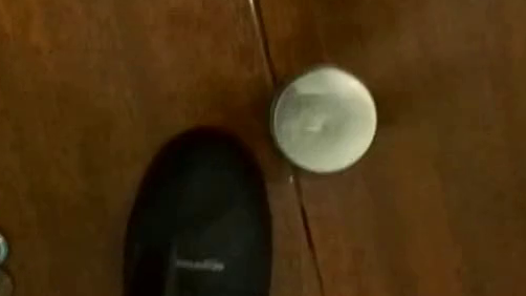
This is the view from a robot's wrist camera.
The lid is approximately 4.3 cm in width.
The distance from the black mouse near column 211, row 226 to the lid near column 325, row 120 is 6.3 cm.
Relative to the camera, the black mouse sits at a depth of 30.1 cm.
